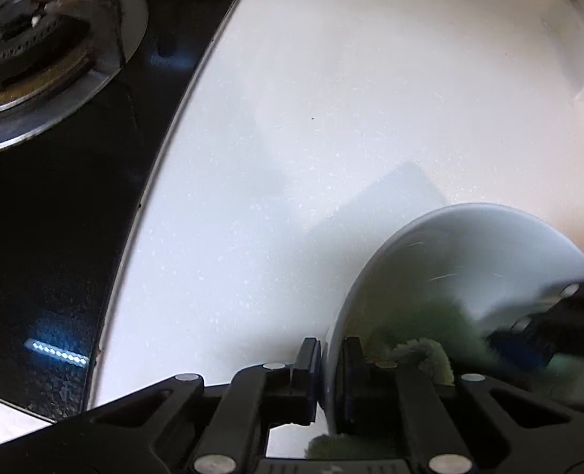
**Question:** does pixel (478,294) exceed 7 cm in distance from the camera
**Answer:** Yep.

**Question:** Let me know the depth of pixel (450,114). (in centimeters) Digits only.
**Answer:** 27.4

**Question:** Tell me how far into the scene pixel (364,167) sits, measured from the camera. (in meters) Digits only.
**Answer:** 0.241

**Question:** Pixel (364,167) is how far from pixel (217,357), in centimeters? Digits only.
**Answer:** 14.0

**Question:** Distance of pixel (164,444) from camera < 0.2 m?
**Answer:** Yep.

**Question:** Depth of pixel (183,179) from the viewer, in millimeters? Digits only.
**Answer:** 219

